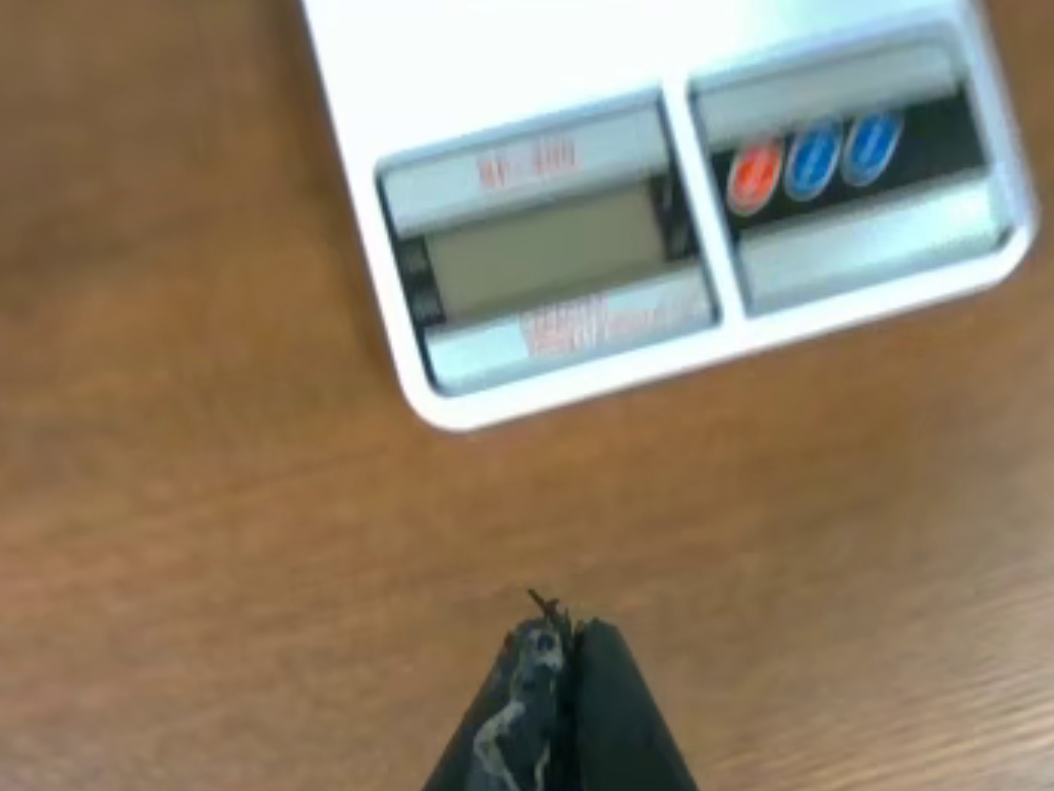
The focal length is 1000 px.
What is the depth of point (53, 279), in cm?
23.8
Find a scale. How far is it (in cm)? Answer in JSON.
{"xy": [682, 154], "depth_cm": 23.0}
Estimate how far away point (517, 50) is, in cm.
22.9
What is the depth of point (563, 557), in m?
0.23
